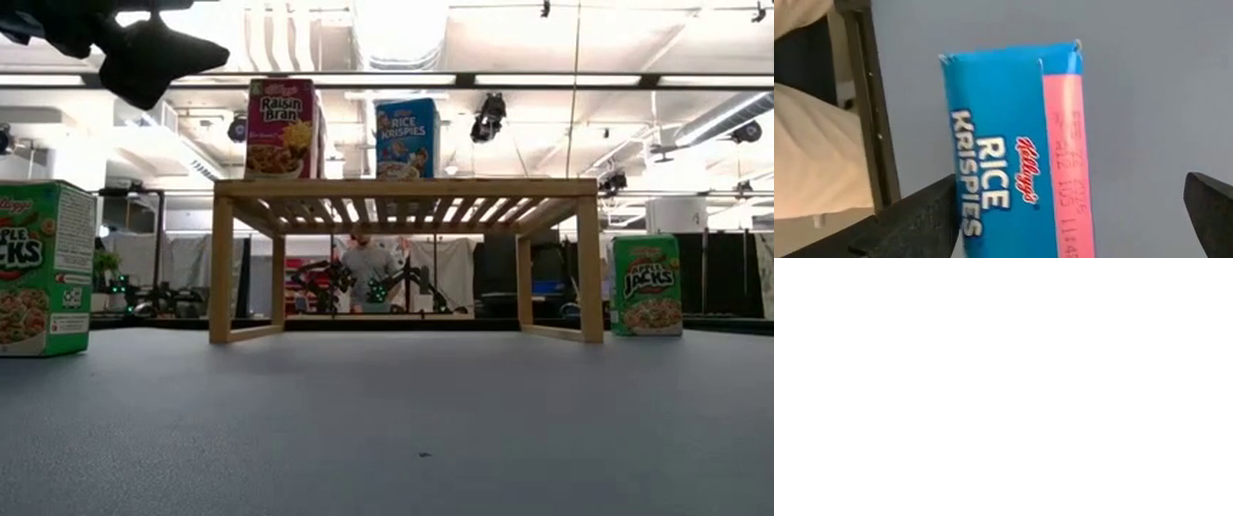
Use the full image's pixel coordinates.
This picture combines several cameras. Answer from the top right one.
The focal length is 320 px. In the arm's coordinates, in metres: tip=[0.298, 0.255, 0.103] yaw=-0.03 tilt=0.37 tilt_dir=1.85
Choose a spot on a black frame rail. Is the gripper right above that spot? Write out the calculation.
Black frame rail: at (866, 108)
Going straight down, the gripper lands at: (1082, 190)
Offset right in the picture ≈ -0.142 m
Offset up in the picture ≈ 0.036 m
Picture right, in the arm's axes = (cos(yaw), sin(yaw)) = (cos(-0.03), sin(-0.03)) = (1.000, -0.030)
Picture up, in the arm's axes = (-sin(yaw), cos(yaw)) = (0.030, 1.000)
Move = offset right * picture right + offset up * picture up = -0.142 * (1.000, -0.030) + 0.036 * (0.030, 1.000) = (-0.141, 0.040) m
Target = tip + move = (0.298, 0.255) + (-0.141, 0.040) = (0.157, 0.295) m
Distance to move = sqrt((-0.141)^2 + 0.040^2) = 0.147 m
Lined up (within 0.02 m)? 0.147 >= 0.02, so no
